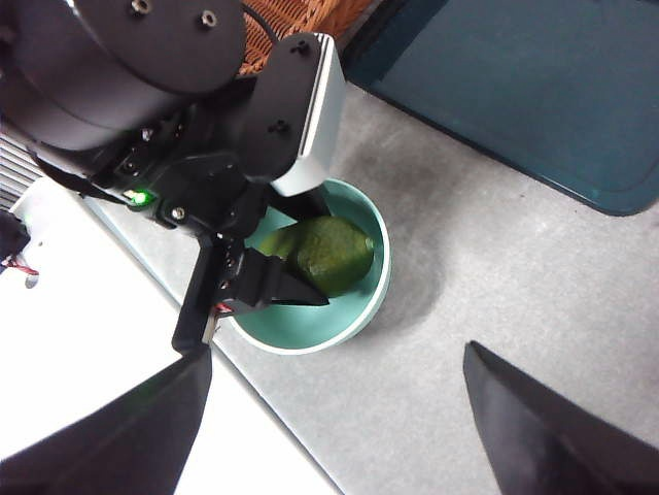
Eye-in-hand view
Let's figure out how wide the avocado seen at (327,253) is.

0.058m

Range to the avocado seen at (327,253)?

0.277m

